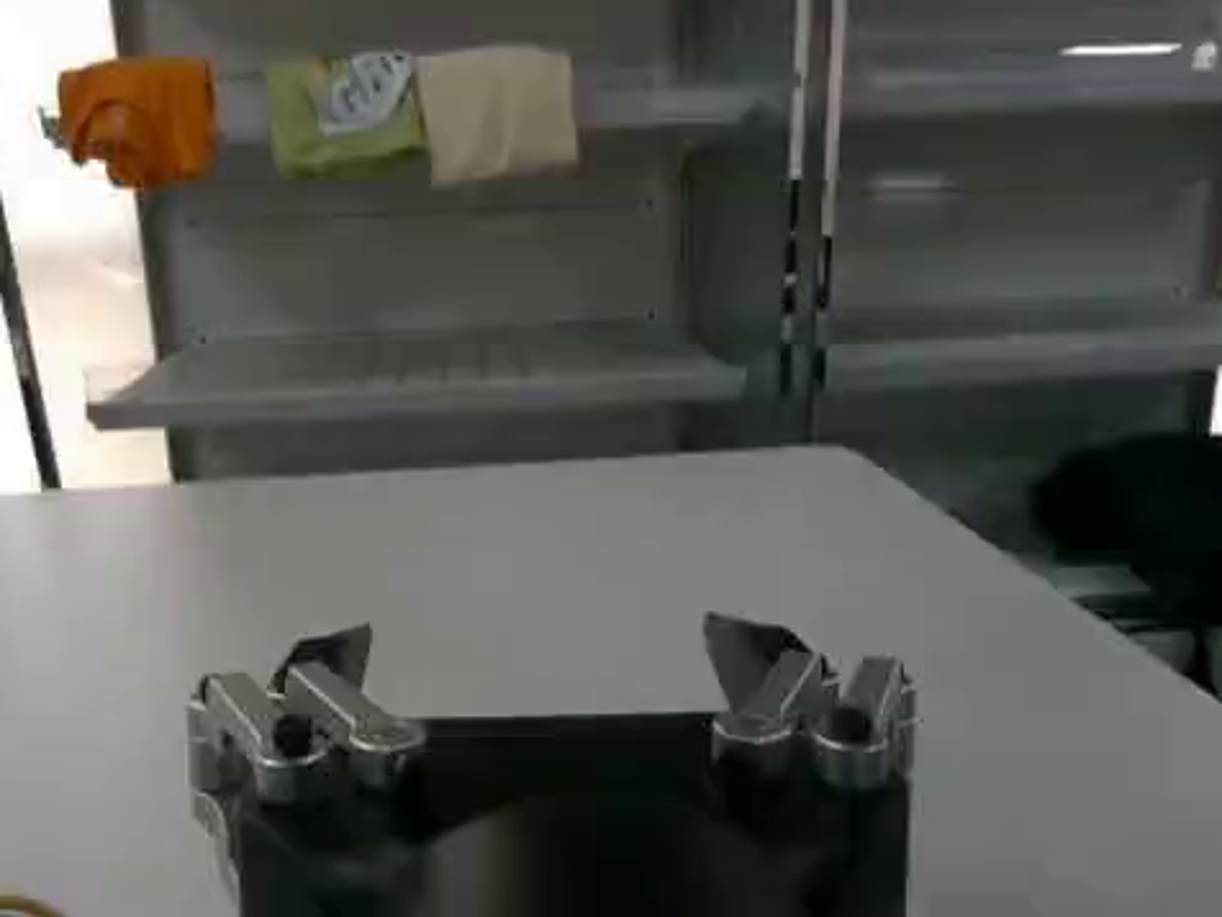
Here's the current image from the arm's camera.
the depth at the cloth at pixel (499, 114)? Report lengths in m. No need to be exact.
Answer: Approximately 1.06 m.
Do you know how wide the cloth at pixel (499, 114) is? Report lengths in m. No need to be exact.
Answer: About 0.18 m.
